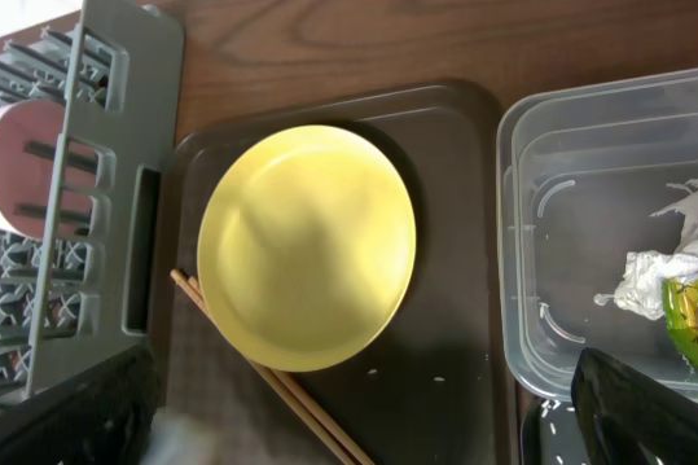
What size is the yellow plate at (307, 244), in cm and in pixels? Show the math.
Physical span ≈ 18.6 cm
Edges: (306, 126), (306, 369)
Span in the image = 369 - 126 = 243 px
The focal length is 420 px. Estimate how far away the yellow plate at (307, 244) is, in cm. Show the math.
Depth = focal length × physical span / span in the image = 420 × 18.6 / 243 = 32.1 cm
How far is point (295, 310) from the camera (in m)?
0.327
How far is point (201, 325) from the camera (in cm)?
35.9
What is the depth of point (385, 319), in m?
0.289
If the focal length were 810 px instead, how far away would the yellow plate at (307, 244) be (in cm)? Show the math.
Depth = focal length × physical span / span in the image = 810 × 18.6 / 243 = 62.0 cm
